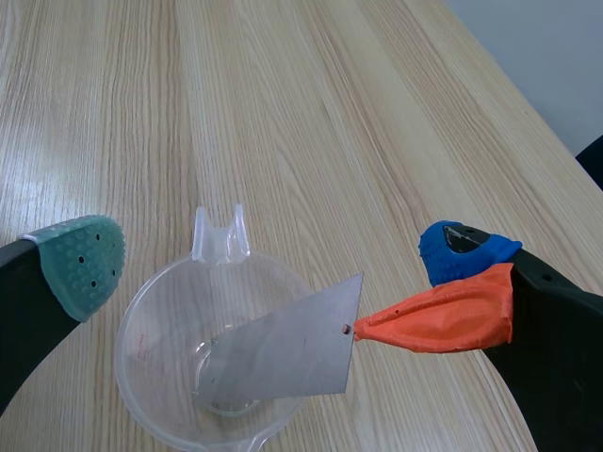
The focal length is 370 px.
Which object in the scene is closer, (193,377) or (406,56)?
(193,377)

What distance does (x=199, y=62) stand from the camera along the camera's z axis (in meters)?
0.415

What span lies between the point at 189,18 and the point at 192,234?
32.1cm

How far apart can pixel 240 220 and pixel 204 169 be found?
0.141m

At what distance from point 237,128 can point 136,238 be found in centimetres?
14.7

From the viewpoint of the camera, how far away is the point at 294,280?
193mm

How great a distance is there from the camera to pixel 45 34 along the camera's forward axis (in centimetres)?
41.0

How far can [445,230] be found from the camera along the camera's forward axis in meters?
0.106

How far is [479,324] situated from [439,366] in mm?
202

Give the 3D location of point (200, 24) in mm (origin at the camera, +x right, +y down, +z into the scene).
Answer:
(-134, -248, 455)

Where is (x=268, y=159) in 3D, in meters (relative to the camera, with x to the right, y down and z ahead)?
(-0.036, -0.061, 0.348)

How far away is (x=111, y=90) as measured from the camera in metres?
0.374

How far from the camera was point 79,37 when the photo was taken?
41.4cm

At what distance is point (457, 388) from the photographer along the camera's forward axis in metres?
0.252

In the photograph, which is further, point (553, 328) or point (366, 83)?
point (366, 83)

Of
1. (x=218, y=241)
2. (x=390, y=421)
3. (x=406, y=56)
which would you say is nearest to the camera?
(x=218, y=241)

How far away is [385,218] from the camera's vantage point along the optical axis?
326mm
